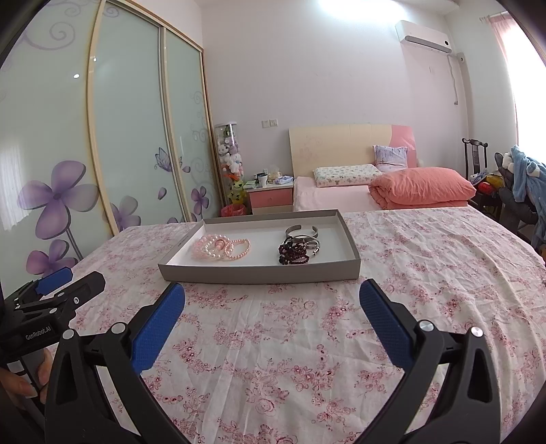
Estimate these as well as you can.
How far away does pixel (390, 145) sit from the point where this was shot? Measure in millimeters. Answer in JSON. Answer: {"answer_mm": 1973}
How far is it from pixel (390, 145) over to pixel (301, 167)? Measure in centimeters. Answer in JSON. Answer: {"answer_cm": 107.2}
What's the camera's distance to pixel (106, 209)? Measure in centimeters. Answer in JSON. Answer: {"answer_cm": 82.6}
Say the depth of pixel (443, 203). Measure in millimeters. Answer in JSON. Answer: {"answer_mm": 977}
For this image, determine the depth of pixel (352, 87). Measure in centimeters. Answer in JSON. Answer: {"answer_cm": 186.5}
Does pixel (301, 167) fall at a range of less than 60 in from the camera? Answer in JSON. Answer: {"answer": false}
